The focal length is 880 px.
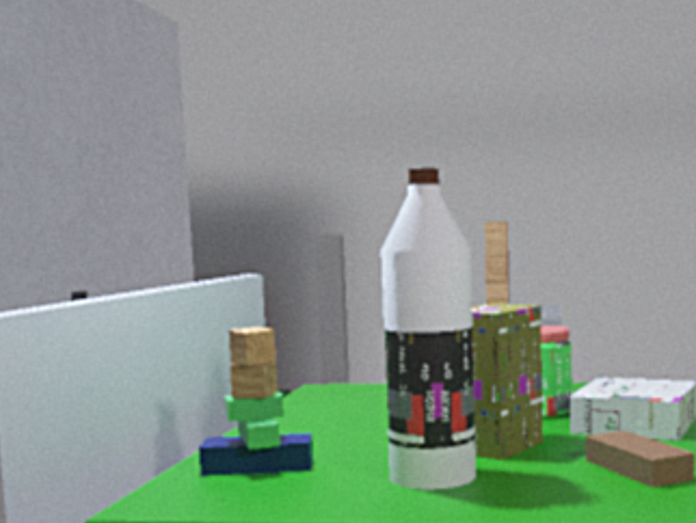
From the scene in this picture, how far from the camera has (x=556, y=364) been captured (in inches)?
44.11

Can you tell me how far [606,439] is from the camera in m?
0.890

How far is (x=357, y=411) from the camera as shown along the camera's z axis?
123.9cm

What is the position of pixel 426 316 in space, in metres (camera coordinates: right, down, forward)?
(0.075, 0.052, 0.840)

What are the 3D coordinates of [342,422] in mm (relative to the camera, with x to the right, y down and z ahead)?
(-8, 214, 1173)

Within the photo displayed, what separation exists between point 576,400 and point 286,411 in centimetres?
43.0

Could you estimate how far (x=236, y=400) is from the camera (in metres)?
0.943

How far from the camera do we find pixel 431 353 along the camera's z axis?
0.841 m

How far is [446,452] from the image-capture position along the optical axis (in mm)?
845

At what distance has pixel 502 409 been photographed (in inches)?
36.80

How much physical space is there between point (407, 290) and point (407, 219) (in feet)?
0.229

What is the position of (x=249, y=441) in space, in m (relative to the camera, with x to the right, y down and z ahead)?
(-0.102, 0.187, 0.920)

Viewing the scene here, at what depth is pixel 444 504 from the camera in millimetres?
794

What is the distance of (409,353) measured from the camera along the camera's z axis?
2.778 ft

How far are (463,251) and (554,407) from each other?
0.368 m

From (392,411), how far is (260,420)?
156 mm
